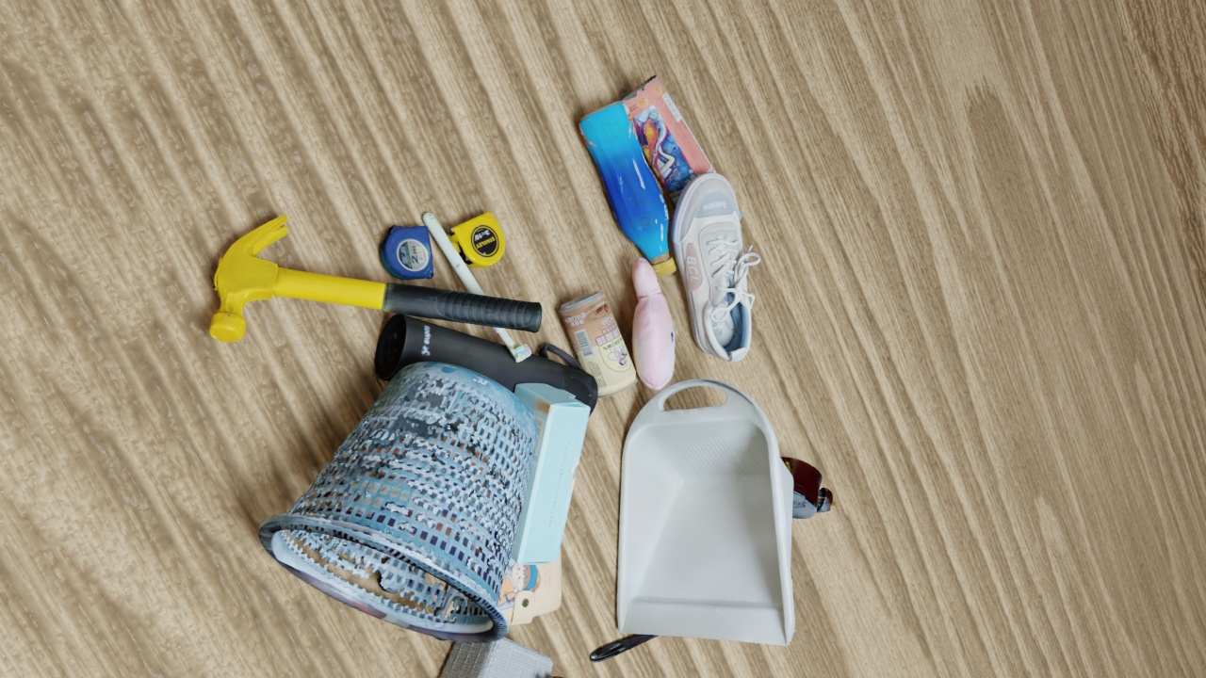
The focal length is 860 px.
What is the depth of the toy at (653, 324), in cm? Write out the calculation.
Edge pixels: (650, 264), (650, 389)
True size across the line of sight ≈ 15.2 cm
Apparent size = 389 - 264 = 125 px
Depth = focal length * true size / apparent size = 860 * 15.2 / 125 = 104.6 cm
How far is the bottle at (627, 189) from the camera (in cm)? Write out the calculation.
Edge pixels: (599, 108), (667, 275)
True size across the line of sight ≈ 22.3 cm
Apparent size = sqrt((667 - 599)^2 + (275 - 108)^2) = 180 px
Depth = focal length * true size / apparent size = 860 * 22.3 / 180 = 106.5 cm
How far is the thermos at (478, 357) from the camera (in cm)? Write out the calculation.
Edge pixels: (376, 344), (593, 377)
True size across the line of sight ≈ 23.5 cm
Apparent size = sqrt((593 - 376)^2 + (377 - 344)^2) = 219 px
Depth = focal length * true size / apparent size = 860 * 23.5 / 219 = 92.3 cm
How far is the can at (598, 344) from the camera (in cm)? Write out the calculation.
Edge pixels: (579, 298), (618, 392)
True size across the line of sight ≈ 12.0 cm
Apparent size = sqrt((618 - 579)^2 + (392 - 298)^2) = 102 px
Depth = focal length * true size / apparent size = 860 * 12.0 / 102 = 101.2 cm
